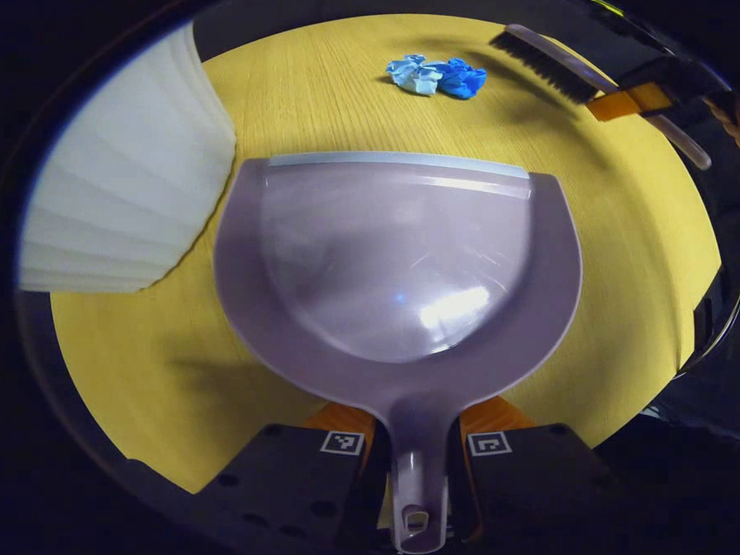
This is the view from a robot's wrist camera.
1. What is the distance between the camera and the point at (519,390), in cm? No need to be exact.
16 cm.
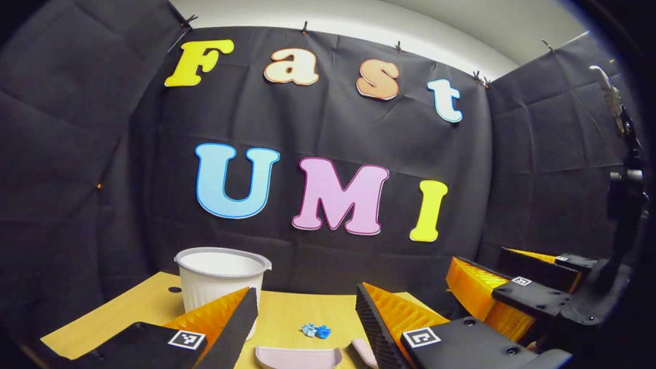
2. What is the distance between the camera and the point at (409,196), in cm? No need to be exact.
92 cm.
